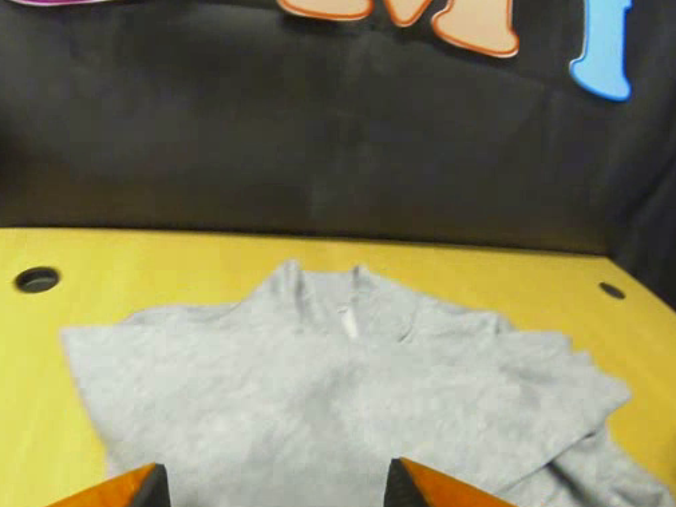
Q: Camera distance of the surface at (234, 42)? Round it. Spell it out.
A: forty-one centimetres
Q: Depth to the grey garment at (338, 428), please. Round it. Spell it out.
A: twenty-three centimetres
Q: depth of the surface at (572, 447)
Round it. Spell it out.
A: twenty-three centimetres
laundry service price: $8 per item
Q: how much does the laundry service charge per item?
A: $8 per item
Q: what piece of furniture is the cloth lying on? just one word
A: table
Q: How far away from the viewer does the surface at (276, 327) sit? Round it. Spell it out.
A: thirty-three centimetres
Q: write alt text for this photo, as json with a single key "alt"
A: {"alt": "a grey garment laid on a yellow table in front of a black backdrop, with orange-and-black gripper tips at the bottom edge"}
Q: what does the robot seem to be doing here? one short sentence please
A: it seems to be folding or handling a piece of clothing on a table.
